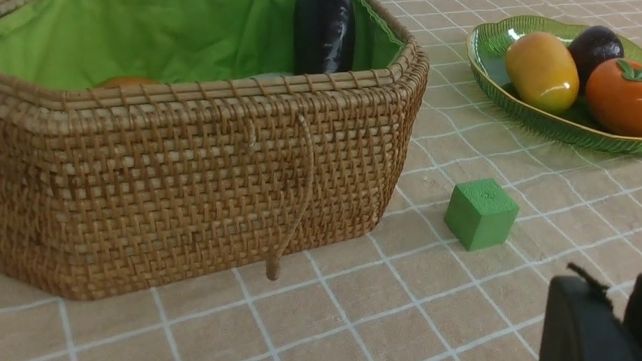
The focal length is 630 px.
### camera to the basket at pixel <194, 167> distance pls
33.7 centimeters.

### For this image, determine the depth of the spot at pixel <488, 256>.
44.7 centimeters.

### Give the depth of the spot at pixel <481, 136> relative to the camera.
57.0 centimeters.

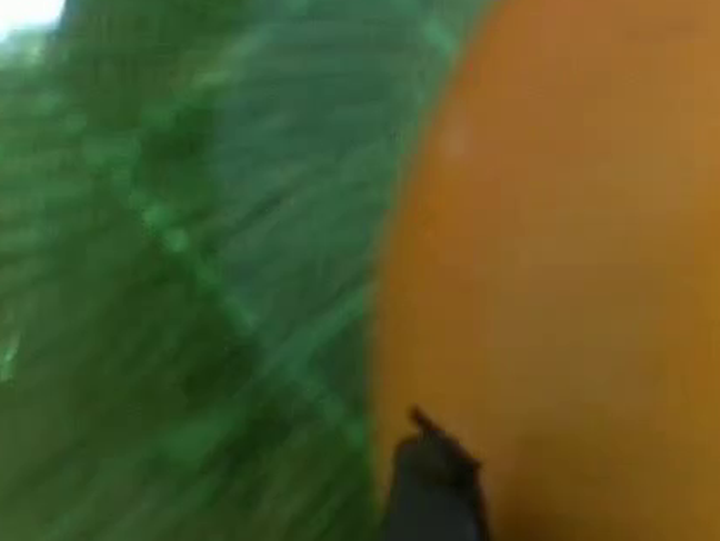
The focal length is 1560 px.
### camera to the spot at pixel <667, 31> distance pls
11.2 centimeters.

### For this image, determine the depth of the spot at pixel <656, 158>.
10.8 centimeters.

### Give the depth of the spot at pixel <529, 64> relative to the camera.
12.2 centimeters.

